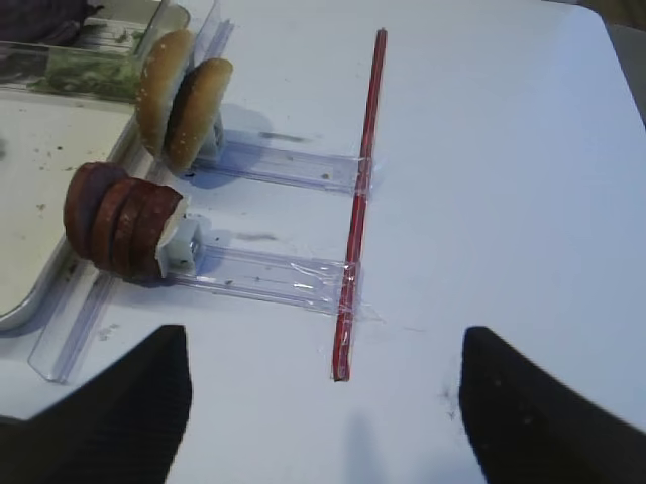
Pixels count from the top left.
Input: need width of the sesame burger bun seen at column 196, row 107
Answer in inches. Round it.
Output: 1
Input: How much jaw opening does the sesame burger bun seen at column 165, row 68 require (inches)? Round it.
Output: 1
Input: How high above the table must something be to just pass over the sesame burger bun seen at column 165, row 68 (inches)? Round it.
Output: 4
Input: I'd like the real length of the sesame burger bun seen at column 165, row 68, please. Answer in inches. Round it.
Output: 3
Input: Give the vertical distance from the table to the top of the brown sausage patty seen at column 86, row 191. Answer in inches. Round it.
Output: 3
